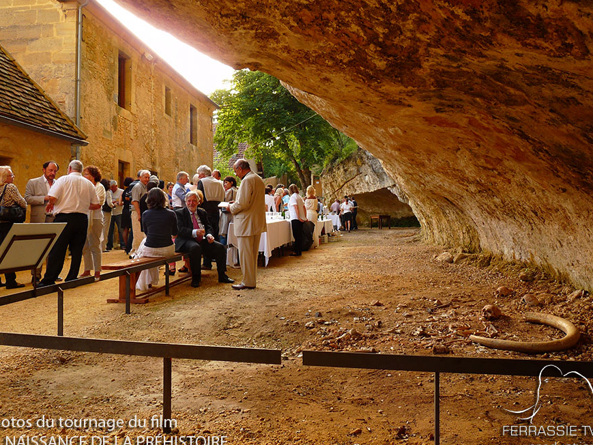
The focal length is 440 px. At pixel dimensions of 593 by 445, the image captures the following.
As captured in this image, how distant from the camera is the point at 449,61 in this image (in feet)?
9.09

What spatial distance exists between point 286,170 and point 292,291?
2558 centimetres

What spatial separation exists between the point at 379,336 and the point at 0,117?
729 cm

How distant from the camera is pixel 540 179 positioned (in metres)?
4.26

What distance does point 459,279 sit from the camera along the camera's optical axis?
669 centimetres

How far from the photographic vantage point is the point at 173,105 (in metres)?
17.3

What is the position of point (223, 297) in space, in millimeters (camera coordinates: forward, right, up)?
(5623, -935, -956)

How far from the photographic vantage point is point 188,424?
2443mm

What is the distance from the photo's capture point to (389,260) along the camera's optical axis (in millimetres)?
9459

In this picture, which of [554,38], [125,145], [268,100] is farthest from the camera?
[268,100]

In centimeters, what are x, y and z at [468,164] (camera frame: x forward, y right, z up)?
(543, 211, 72)

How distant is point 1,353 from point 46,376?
0.77 m

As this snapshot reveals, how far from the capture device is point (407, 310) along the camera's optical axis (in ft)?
15.8

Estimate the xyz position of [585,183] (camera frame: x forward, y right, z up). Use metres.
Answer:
(3.66, 2.39, 0.32)

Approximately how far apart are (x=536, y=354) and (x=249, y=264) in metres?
3.71

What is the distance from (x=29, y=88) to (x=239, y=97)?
574 inches

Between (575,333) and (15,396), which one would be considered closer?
(15,396)

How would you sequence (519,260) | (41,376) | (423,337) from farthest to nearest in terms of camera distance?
1. (519,260)
2. (423,337)
3. (41,376)

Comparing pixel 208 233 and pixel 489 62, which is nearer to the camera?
pixel 489 62

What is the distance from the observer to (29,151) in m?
8.51

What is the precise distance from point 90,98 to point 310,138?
1314cm

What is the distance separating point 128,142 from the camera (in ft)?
44.5

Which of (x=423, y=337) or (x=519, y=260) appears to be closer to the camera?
(x=423, y=337)
